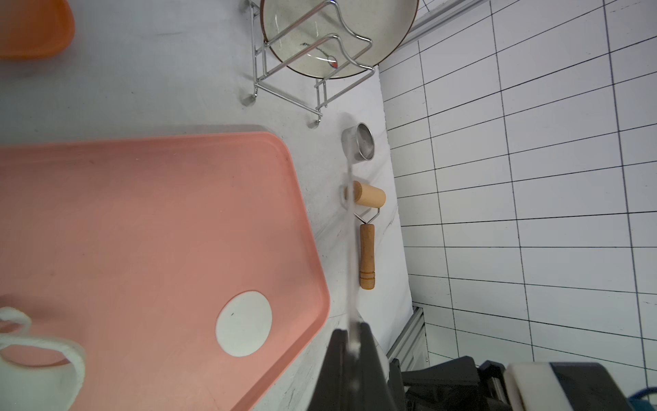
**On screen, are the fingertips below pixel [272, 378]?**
No.

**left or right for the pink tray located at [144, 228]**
The lateral correction needed for the pink tray is to the left.

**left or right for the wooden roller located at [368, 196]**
The lateral correction needed for the wooden roller located at [368, 196] is to the right.

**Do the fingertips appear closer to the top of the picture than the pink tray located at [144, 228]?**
No.

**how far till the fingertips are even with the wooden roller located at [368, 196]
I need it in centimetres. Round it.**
Along the tool axis, the wooden roller located at [368, 196] sits beyond the tool tip by 34 centimetres.

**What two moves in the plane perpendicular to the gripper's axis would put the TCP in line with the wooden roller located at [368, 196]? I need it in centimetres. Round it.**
The alignment correction needed for the wooden roller located at [368, 196] in the gripper's frame is 6 centimetres to the right and 10 centimetres down.

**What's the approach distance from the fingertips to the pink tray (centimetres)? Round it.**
Measured along the approach axis, the fingertips are short of the pink tray by 11 centimetres.

